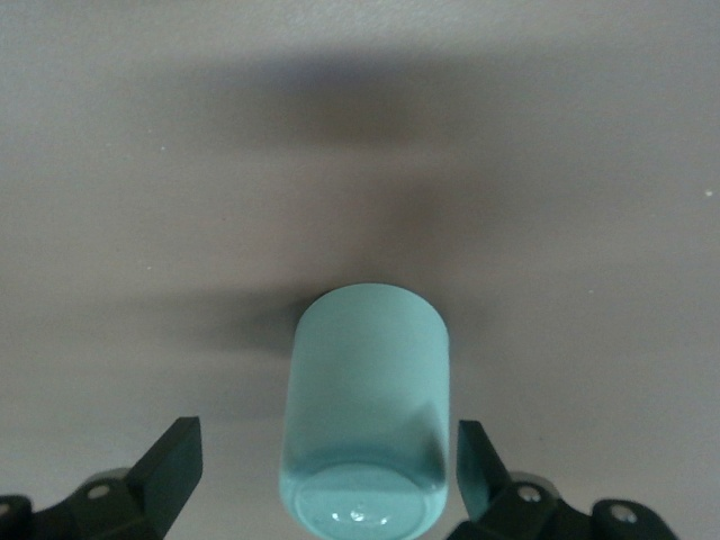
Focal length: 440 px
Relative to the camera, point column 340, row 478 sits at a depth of 13.6 cm.
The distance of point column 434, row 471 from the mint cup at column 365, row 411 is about 2.9 cm.
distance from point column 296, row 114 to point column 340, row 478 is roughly 12.9 cm
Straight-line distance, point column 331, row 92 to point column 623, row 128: 11.0 cm.
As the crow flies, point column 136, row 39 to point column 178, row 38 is 1.5 cm.
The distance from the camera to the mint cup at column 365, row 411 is 14.2 cm.
